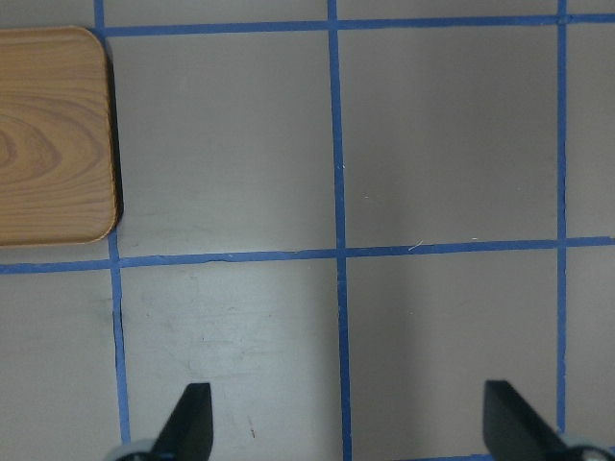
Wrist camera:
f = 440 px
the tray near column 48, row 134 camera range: 462 mm.
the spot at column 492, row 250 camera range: 483 mm.
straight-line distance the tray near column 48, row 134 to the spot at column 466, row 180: 443 mm.
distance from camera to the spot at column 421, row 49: 469 mm.
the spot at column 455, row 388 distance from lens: 491 mm.
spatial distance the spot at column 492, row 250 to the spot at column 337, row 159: 195 mm.
